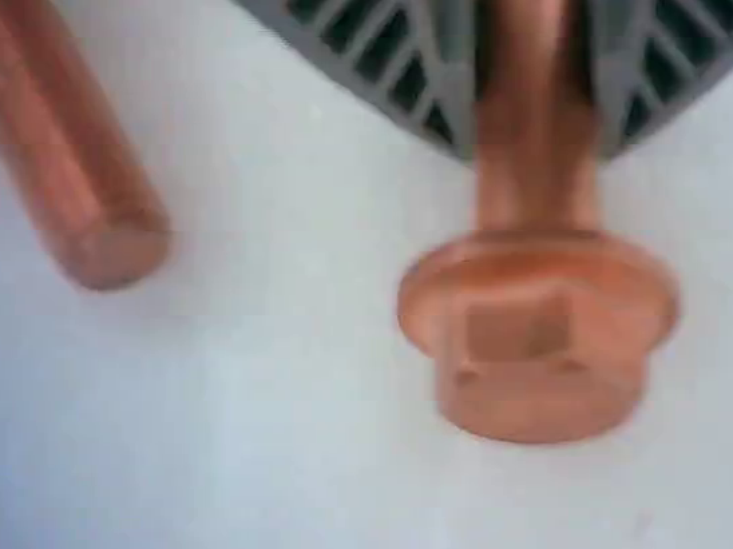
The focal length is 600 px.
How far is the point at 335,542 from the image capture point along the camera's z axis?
16.1 cm

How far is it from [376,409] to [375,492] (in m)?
0.025

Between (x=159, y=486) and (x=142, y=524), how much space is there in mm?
14

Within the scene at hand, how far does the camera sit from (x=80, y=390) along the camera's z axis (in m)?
0.147

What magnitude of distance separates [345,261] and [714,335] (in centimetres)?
8.6

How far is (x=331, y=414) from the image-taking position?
146 mm

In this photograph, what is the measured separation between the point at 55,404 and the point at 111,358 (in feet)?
0.065

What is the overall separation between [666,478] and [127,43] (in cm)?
15.8

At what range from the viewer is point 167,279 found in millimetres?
135

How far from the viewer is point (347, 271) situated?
0.132 meters

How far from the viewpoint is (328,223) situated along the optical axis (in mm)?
128

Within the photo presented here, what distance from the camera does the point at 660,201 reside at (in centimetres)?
12.7

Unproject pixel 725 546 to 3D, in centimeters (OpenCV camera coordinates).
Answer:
(9.6, 7.3, 16.0)

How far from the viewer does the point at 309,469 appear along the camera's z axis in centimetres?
15.3

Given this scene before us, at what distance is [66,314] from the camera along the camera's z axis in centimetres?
14.0

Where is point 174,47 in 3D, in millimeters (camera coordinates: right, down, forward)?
(-36, -43, 116)

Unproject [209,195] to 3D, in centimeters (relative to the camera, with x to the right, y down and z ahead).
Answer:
(-3.3, -1.7, 12.7)

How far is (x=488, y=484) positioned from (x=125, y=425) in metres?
0.092
